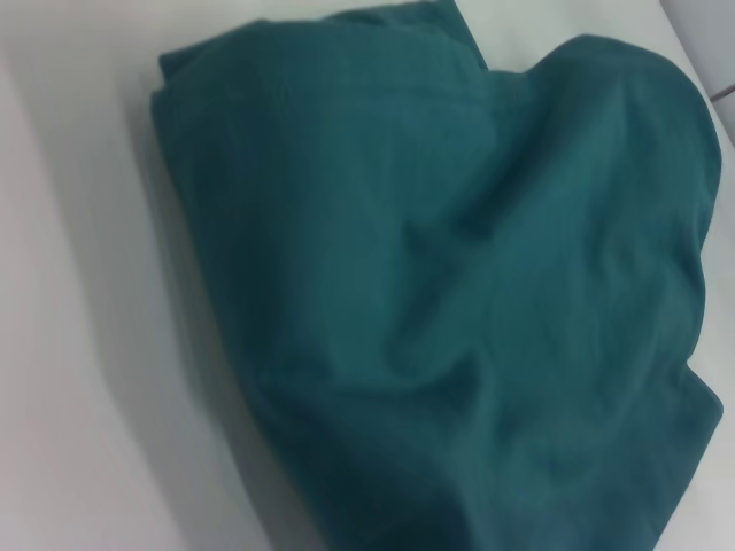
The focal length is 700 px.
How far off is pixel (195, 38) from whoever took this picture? It's 10.2 inches away.
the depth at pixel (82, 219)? It's roughly 8.2 inches from the lens.
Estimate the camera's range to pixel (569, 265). Roughly 12.2 inches from the viewpoint.
